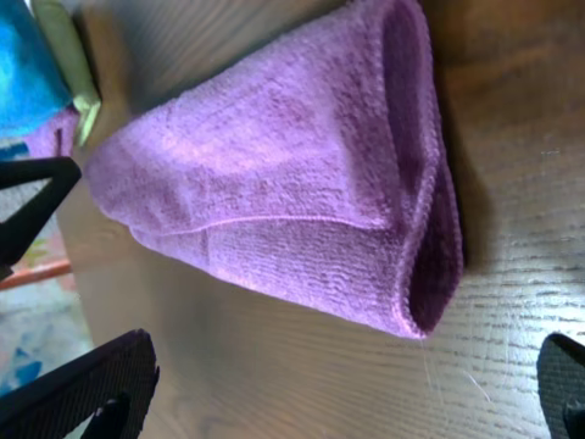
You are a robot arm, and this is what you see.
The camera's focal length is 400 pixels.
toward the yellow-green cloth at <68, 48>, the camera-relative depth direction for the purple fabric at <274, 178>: farther
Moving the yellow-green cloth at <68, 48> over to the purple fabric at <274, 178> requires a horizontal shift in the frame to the right.
